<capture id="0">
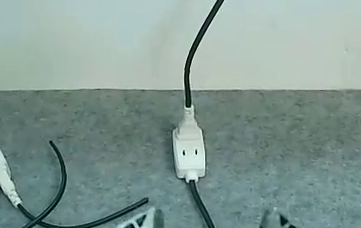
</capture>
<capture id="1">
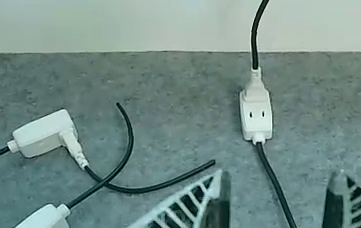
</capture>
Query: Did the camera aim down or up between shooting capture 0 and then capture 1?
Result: down
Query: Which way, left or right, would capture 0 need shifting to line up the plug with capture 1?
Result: right
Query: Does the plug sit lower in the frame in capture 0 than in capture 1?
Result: yes
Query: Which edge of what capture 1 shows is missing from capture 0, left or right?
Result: left
